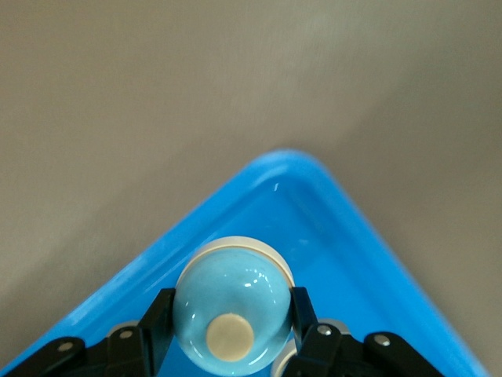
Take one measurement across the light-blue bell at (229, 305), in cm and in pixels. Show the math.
True size ~ 5.1 cm
Endpoints: (174, 303), (289, 309)
Apparent size = sqrt((289 - 174)**2 + (309 - 303)**2) = 115 px
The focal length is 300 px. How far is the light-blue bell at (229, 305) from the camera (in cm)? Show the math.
Distance from the camera = focal length * true size / apparent size = 300 * 5.1 / 115 = 13.3 cm
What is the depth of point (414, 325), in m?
0.226
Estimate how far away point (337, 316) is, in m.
0.235
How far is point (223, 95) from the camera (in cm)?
22.3
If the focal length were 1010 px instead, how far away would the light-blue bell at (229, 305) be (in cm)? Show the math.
Distance from the camera = focal length * true size / apparent size = 1010 * 5.1 / 115 = 44.8 cm
